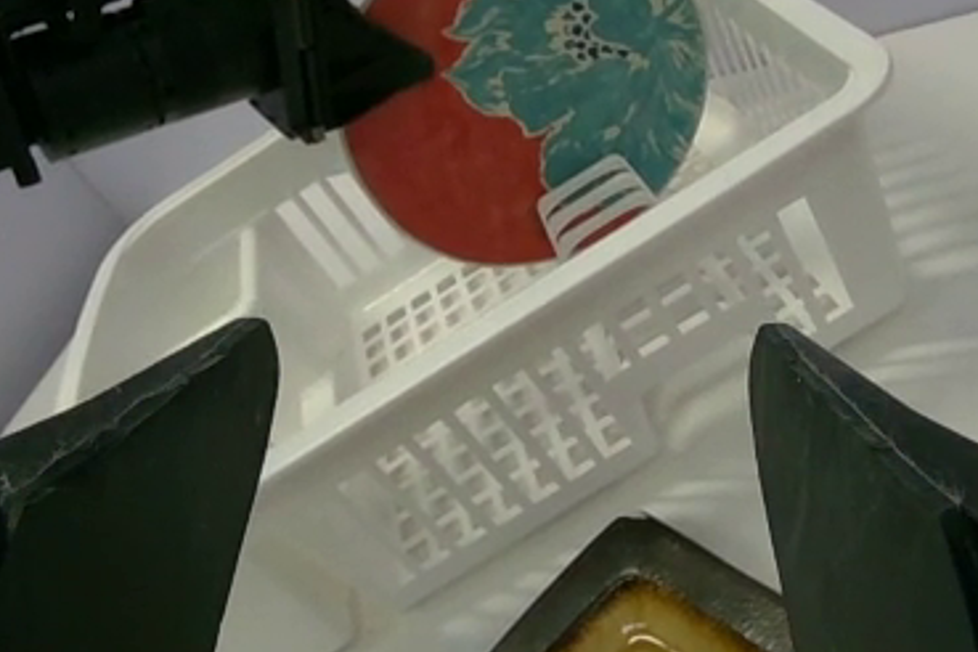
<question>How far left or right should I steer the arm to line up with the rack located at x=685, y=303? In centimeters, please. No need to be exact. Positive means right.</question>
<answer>6</answer>
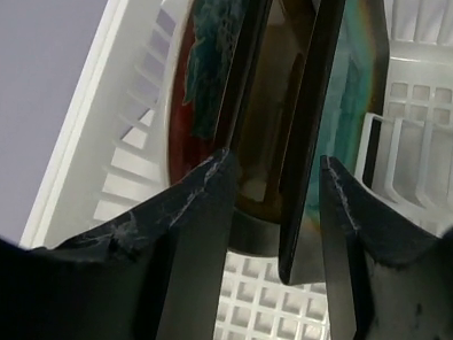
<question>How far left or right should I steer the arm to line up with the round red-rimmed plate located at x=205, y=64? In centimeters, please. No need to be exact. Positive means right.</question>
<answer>-4</answer>
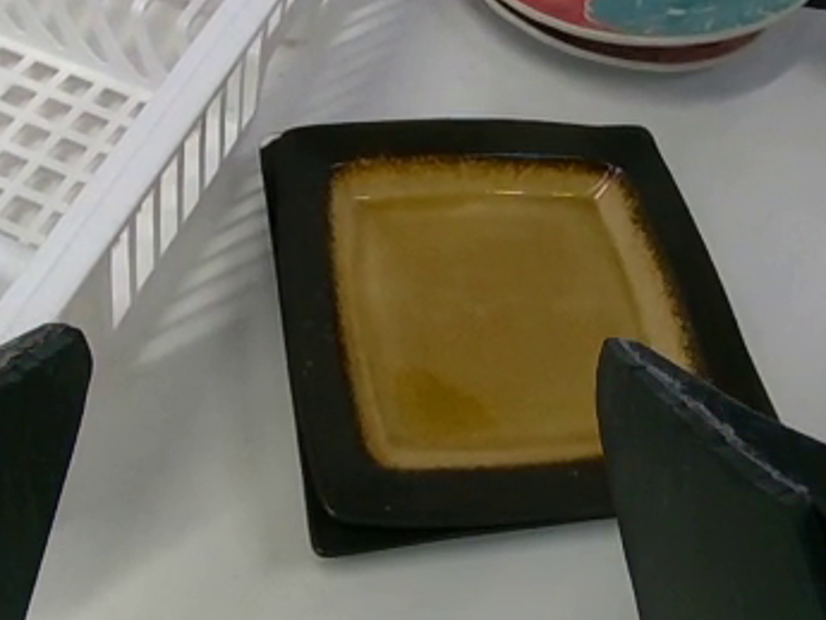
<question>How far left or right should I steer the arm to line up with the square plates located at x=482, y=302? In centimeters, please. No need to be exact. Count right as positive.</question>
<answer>5</answer>
